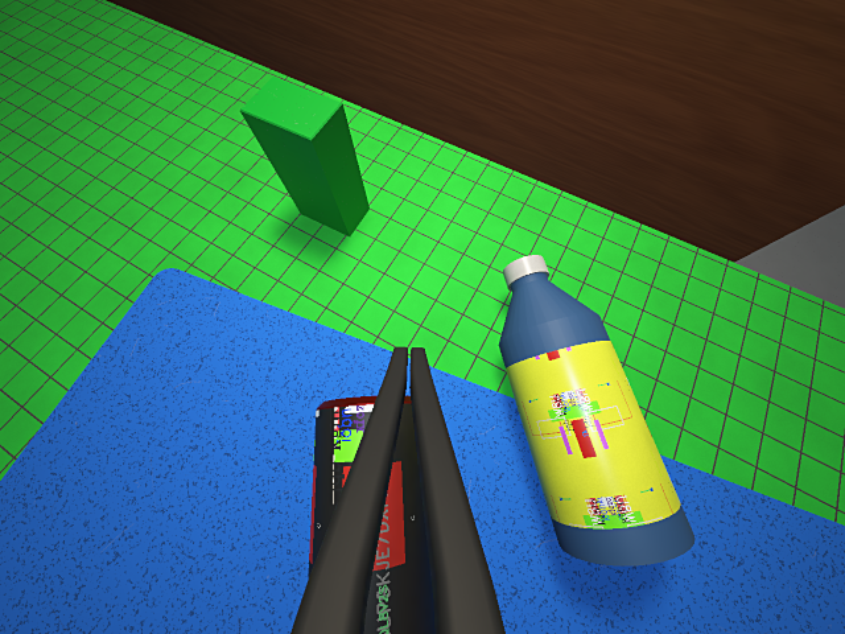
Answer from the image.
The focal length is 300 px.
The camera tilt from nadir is 19 degrees.
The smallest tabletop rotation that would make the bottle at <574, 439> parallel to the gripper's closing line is 77 degrees.
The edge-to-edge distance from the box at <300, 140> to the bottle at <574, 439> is 0.134 meters.
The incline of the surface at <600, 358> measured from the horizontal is 16 degrees.
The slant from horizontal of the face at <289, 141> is 90 degrees.
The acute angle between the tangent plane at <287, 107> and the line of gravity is 90 degrees.
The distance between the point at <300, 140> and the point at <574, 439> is 0.231 meters.
